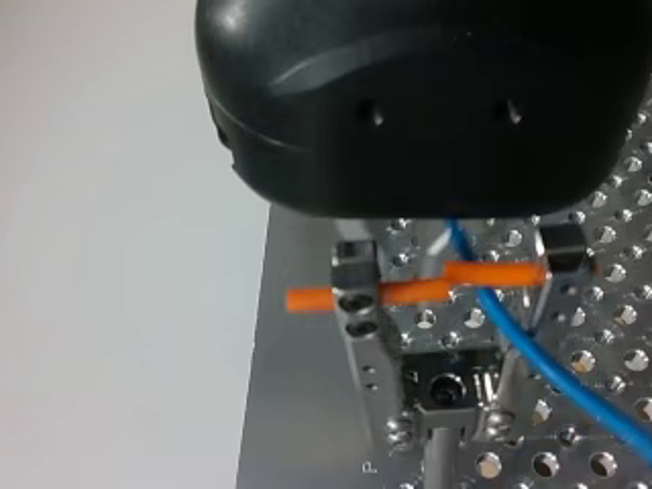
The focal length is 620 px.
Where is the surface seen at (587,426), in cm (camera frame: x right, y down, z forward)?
(9.6, 6.7, 22.1)

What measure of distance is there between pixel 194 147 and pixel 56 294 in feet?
0.351

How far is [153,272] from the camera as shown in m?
0.294

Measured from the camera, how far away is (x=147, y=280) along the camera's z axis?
292mm

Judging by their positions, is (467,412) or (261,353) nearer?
(467,412)

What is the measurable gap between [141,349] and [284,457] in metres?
0.082

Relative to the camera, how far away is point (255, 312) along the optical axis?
273mm

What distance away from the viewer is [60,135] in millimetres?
373

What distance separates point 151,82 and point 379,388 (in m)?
0.343

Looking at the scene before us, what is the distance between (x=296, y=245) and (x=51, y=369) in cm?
11.7

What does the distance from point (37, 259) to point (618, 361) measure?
266mm

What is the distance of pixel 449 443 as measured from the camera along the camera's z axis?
12.4 cm

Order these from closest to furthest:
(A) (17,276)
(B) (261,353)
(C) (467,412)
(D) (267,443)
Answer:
1. (C) (467,412)
2. (D) (267,443)
3. (B) (261,353)
4. (A) (17,276)

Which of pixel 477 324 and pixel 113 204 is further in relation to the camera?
pixel 113 204

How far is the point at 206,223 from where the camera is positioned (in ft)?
1.013

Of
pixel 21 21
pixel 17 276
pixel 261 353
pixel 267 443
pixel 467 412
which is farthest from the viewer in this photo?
pixel 21 21

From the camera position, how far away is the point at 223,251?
0.296 meters

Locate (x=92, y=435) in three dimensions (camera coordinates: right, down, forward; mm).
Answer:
(-92, 76, 249)

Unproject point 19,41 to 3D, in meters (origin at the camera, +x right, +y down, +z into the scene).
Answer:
(-0.213, -0.141, 0.449)

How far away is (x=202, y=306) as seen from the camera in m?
0.279

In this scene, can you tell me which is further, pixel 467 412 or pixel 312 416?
pixel 312 416

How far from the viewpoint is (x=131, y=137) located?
36.2cm
